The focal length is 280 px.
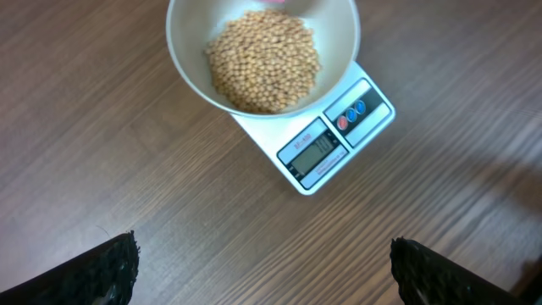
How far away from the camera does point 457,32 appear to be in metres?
0.357

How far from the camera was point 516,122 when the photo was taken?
343 mm

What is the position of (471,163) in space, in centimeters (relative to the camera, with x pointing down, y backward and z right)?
(1.2, -33.4, 24.5)

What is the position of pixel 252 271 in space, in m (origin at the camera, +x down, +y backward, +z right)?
(0.133, -0.308, -0.021)

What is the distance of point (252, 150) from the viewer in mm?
326

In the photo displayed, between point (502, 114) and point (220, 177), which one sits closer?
point (220, 177)

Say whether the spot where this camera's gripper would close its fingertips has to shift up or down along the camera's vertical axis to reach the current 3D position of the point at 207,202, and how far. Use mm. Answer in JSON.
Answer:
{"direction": "down", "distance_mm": 23}

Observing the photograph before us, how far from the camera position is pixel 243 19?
0.968 ft

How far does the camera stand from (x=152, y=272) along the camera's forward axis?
30.4cm

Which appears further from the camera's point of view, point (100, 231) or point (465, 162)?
point (465, 162)

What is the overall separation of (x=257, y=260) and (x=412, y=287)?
9.59 inches

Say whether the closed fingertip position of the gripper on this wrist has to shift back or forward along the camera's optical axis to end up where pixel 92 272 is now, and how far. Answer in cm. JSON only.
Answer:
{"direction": "back", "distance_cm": 2.3}

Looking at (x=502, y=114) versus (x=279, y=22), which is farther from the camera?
(x=502, y=114)

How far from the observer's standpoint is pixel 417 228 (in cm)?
32.1

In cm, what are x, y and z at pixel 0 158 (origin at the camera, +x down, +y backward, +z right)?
(0.5, -31.5, -31.4)

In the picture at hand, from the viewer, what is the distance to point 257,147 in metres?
0.326

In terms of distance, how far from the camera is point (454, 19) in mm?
360

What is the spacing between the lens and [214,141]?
32.5 centimetres

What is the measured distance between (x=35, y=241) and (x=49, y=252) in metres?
0.021

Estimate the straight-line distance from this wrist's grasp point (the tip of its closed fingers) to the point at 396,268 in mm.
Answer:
47

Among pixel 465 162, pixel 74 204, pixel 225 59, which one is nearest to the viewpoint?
pixel 225 59

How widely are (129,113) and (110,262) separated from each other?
28.8 cm

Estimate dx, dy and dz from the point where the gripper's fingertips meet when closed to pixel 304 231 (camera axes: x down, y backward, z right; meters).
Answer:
(0.056, -0.221, 0.038)

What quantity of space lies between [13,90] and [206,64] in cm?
24.6

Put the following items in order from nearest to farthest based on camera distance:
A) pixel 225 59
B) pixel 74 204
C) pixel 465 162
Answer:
pixel 225 59, pixel 74 204, pixel 465 162

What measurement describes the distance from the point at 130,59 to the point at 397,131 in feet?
1.115

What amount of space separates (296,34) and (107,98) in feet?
0.775
